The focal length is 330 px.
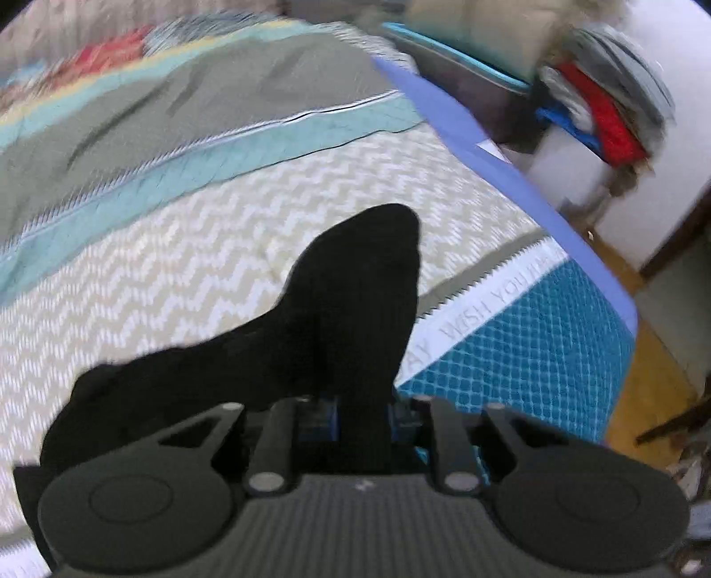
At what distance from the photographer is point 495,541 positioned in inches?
1.65

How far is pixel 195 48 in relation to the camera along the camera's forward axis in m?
0.435

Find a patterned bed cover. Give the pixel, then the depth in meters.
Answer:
(222, 249), 0.334 meters

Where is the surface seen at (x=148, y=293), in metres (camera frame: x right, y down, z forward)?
(-0.222, -0.012, 0.289)

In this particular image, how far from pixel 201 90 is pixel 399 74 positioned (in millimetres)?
392

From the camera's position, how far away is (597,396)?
299 millimetres

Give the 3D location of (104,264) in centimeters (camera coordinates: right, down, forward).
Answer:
(-30.5, -4.7, 29.8)

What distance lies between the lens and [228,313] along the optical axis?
0.962 feet

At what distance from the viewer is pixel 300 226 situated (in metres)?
0.364

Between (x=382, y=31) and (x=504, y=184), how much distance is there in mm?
530

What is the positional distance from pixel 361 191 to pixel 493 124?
0.406 metres

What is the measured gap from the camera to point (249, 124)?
0.452 m

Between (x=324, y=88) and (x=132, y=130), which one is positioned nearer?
(x=132, y=130)

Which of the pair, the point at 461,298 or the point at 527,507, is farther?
the point at 461,298

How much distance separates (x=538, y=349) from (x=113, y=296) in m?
0.458

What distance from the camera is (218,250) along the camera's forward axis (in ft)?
1.091

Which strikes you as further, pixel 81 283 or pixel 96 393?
pixel 81 283

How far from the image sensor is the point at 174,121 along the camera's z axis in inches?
15.79

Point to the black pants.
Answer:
(338, 311)
